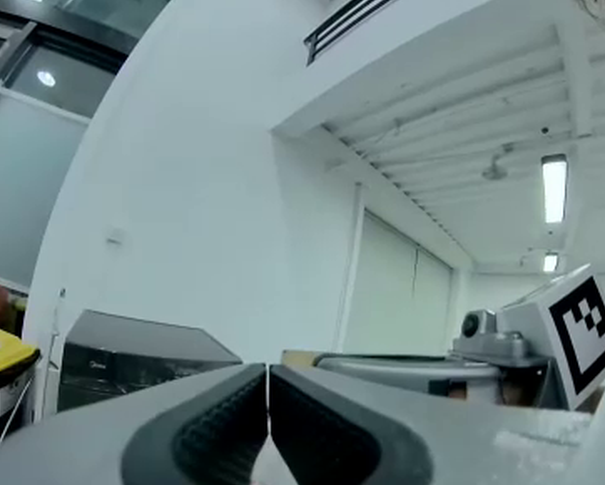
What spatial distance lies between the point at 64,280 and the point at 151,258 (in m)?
0.493

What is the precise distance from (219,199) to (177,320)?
0.810 metres

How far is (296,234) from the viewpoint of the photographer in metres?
1.982

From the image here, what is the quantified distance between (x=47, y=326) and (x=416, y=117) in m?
2.755

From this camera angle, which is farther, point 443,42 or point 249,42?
point 249,42

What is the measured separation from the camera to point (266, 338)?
5.768 feet

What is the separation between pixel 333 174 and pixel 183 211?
1433mm

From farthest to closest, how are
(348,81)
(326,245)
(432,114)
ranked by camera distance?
1. (326,245)
2. (432,114)
3. (348,81)

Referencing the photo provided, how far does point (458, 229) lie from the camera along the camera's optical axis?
3.699 m

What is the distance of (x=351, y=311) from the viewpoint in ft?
8.602

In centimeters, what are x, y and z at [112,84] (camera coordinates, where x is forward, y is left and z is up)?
(111.0, 111.3, 97.5)

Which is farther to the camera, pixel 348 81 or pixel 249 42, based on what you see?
pixel 249 42

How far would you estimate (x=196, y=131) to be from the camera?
4.826 feet

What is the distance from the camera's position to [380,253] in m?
3.039

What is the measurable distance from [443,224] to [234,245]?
3311 mm

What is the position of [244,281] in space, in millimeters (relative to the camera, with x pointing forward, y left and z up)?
(1666, 389, -270)

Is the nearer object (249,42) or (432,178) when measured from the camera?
(249,42)

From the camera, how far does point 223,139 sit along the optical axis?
159.8 centimetres

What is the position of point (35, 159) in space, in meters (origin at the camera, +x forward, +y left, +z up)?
(1.038, 1.680, 0.547)

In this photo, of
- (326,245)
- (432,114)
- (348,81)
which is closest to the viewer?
(348,81)

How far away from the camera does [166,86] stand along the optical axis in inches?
52.61

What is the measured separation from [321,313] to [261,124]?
5.327 feet

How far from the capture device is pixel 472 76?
130.3 cm
